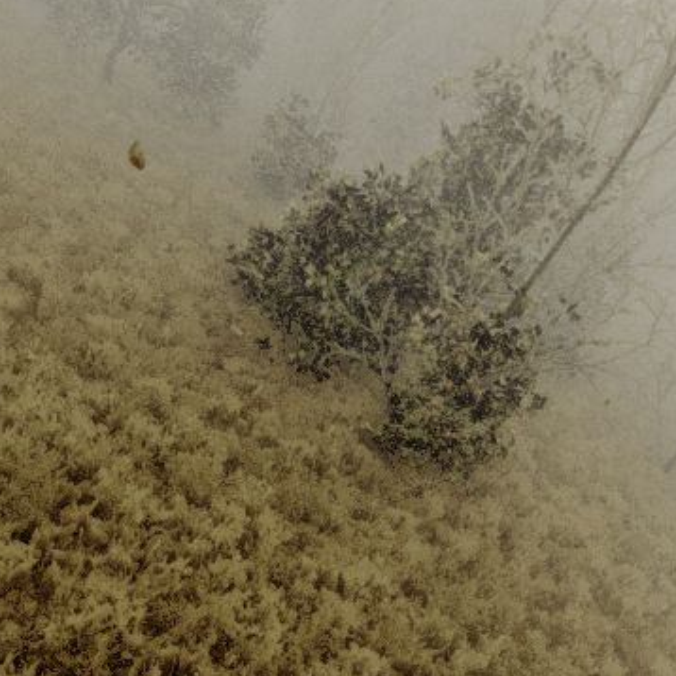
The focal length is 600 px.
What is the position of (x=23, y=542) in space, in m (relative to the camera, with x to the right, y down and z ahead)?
(-3.07, 2.03, 5.93)

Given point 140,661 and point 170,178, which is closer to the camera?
point 140,661

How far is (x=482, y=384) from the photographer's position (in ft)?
29.0

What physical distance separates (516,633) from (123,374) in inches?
253

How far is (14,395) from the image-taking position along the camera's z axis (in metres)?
7.50

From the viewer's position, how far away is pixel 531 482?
1090cm

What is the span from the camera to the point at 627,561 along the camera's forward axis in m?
10.7

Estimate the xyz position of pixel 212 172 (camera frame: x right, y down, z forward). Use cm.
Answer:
(-411, -540, 2066)

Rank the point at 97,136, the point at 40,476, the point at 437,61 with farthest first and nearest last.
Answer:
the point at 437,61
the point at 97,136
the point at 40,476

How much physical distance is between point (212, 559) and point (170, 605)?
3.51 ft

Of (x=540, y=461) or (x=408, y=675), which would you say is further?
(x=540, y=461)

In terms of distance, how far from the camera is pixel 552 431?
14534 millimetres

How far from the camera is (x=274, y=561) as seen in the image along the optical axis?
636 centimetres

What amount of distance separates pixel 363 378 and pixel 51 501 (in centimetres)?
668

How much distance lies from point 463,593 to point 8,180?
10.8 m

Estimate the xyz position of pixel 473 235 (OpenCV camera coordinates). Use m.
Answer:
(2.58, -1.92, 11.54)

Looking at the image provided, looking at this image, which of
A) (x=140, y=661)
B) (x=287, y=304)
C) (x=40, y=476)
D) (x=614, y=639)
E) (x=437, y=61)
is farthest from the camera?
(x=437, y=61)

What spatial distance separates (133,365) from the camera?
8368 millimetres

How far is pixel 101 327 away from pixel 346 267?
3822 mm

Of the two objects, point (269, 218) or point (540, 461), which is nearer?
point (540, 461)

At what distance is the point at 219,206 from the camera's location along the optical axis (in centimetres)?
1722

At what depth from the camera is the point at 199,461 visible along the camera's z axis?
24.1 feet

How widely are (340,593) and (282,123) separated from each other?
55.5 ft
